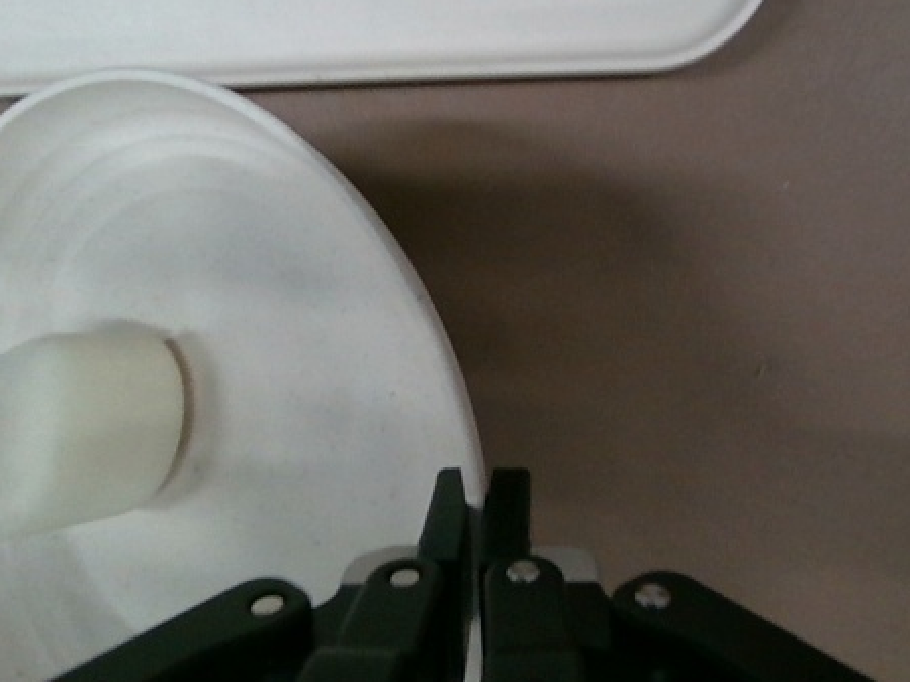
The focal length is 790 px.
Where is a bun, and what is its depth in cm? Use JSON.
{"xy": [65, 428], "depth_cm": 18.1}
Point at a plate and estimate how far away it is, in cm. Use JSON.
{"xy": [267, 286], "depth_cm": 19.5}
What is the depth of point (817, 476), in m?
0.223
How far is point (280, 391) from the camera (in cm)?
19.8
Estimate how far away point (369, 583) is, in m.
0.116
